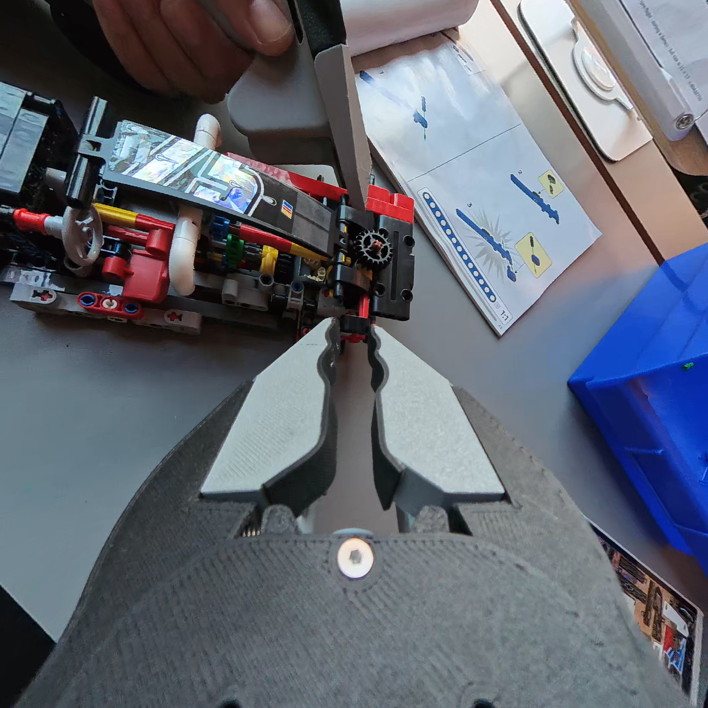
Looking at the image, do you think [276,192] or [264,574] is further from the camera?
[276,192]

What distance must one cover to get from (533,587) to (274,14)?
0.199 meters

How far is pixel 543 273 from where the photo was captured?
27.5cm

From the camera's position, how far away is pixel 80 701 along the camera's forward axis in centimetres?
3.6

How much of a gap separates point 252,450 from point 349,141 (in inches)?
5.46

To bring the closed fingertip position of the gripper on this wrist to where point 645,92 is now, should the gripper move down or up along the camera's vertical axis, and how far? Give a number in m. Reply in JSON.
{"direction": "up", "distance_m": 0.235}

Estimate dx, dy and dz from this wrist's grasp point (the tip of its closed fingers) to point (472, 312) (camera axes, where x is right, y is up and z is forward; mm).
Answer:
(95, 19, 85)

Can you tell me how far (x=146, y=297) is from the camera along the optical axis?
4.80 inches

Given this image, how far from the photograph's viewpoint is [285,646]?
41mm

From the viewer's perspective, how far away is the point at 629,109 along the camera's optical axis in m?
0.399

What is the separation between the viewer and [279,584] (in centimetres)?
4.7

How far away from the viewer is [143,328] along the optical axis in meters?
0.153

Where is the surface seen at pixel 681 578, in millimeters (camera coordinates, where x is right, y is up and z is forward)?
(297, -203, 269)

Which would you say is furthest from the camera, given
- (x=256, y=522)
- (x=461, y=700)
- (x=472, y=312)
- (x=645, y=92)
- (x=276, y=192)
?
(x=645, y=92)

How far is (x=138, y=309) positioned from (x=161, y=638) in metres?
0.131

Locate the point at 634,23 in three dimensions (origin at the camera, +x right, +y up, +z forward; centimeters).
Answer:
(25.4, 30.0, 26.9)

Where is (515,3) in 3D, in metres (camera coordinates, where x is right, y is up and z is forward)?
(0.193, 0.419, 0.355)

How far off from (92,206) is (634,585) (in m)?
0.429

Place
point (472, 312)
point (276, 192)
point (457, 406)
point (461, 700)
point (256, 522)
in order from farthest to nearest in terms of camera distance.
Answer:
point (472, 312), point (276, 192), point (457, 406), point (256, 522), point (461, 700)

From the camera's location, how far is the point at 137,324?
152 mm

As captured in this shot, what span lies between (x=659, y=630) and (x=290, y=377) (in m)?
0.380

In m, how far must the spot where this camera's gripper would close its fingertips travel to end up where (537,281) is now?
0.210

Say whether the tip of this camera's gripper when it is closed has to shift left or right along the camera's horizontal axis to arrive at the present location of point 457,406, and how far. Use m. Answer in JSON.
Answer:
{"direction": "right", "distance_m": 0.031}

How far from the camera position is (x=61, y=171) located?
11.3cm

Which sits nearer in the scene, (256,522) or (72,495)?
(256,522)

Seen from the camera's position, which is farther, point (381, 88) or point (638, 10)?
point (638, 10)

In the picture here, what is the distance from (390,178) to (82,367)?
232 mm
